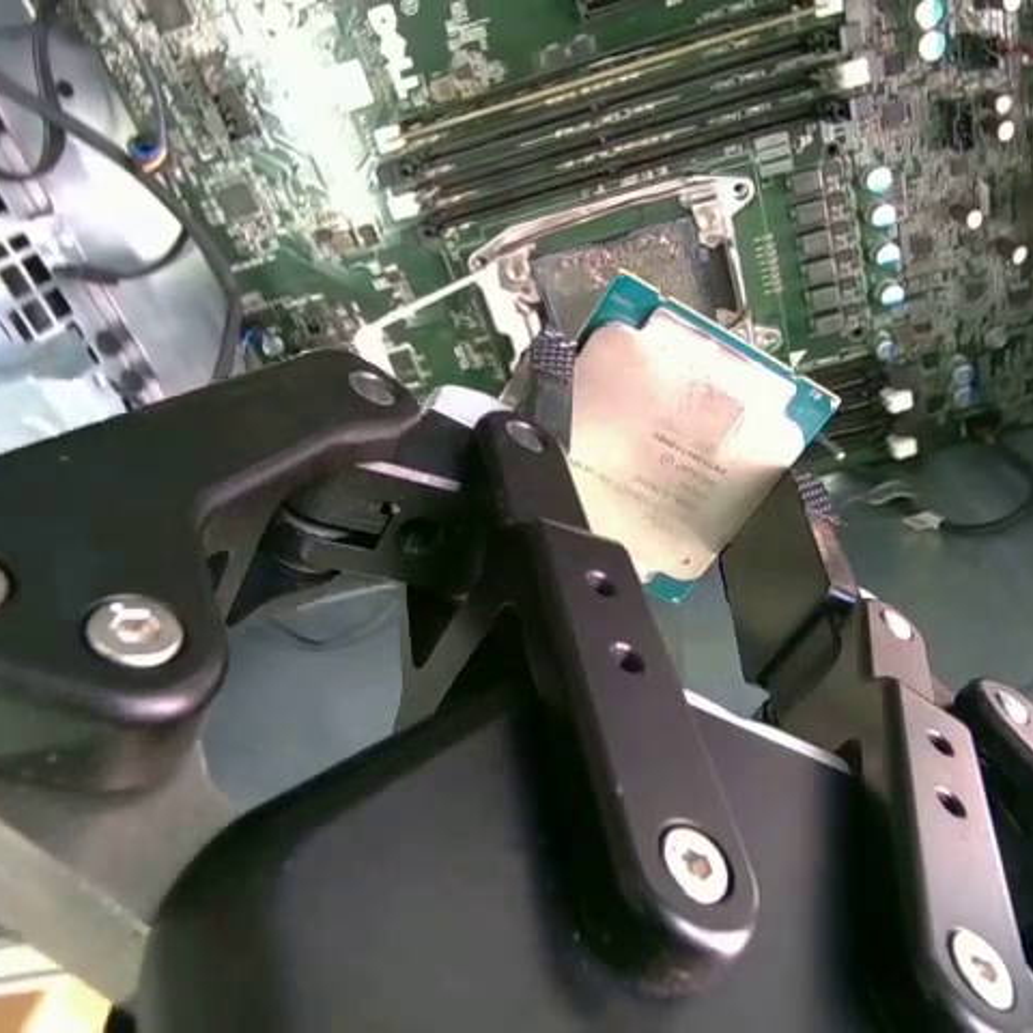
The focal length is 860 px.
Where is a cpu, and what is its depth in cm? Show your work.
Position in the image: (681, 450)
Edge pixels: (565, 370), (758, 503)
Size in pixels = √((758 - 565)² + (503 - 370)²) = 234 px
Actual size ≈ 4.2 cm
Distance = focal length · actual size / size in pixels = 860 · 4.2 / 234 = 15.4 cm
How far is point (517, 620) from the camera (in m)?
0.088
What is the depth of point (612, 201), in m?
0.292
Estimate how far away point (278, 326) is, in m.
0.320
